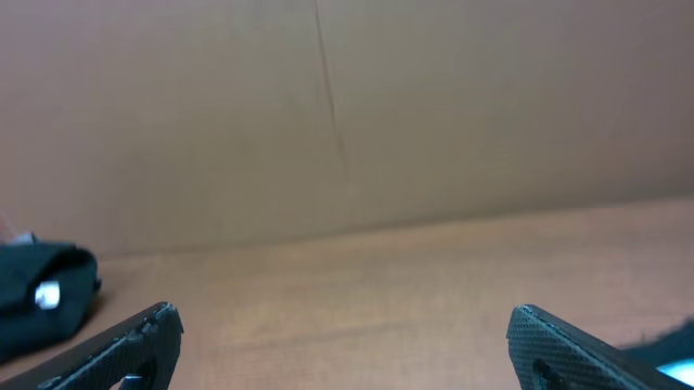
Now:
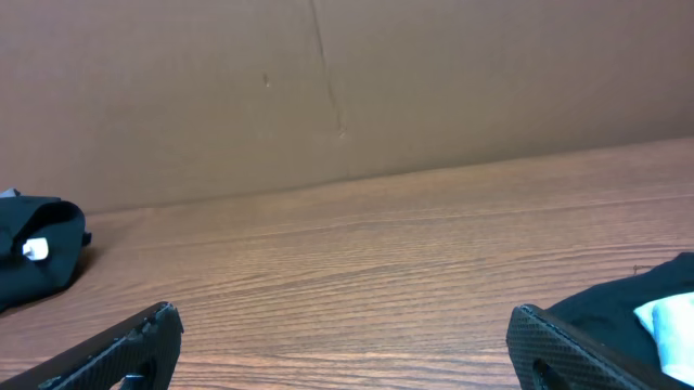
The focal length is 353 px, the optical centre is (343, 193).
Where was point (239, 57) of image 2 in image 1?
[255, 116]
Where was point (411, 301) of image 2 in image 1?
[418, 361]
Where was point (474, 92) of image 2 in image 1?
[476, 151]
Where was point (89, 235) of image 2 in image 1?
[99, 282]
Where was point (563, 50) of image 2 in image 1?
[559, 114]
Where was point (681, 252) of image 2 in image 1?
[688, 317]
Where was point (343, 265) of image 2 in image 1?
[350, 321]
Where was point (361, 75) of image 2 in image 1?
[369, 134]
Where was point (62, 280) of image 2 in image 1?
[69, 326]
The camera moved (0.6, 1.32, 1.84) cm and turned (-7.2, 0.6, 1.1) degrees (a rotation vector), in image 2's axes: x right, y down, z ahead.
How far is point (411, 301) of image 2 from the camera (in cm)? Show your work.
Same point in image 1: (418, 361)
Lens distortion: small
Without the rotation = (418, 361) rotated by (7.2, -0.6, -1.1) degrees = (413, 308)
Shift in y = 308 - 301 = 7 px, too small to triangulate
Depth ~ 35.1 cm
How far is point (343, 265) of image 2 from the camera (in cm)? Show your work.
Same point in image 1: (350, 321)
Lens distortion: small
Without the rotation = (350, 321) rotated by (7.2, -0.6, -1.1) degrees = (348, 273)
Shift in y = 273 - 265 = 8 px, too small to triangulate
Depth ~ 42.8 cm
